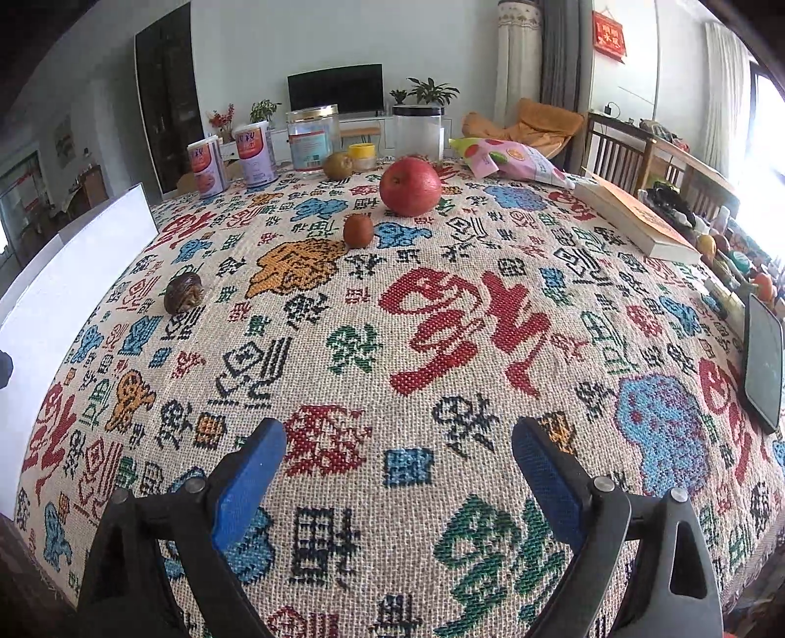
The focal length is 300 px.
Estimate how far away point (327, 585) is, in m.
0.095
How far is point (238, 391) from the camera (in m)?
0.165
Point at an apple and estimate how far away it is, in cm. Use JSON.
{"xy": [410, 187], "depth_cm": 28.1}
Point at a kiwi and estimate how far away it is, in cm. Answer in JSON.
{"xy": [337, 165], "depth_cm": 41.0}
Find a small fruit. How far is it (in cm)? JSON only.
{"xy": [357, 230], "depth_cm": 25.7}
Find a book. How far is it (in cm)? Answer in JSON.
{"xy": [638, 221], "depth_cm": 28.8}
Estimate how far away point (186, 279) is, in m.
0.207
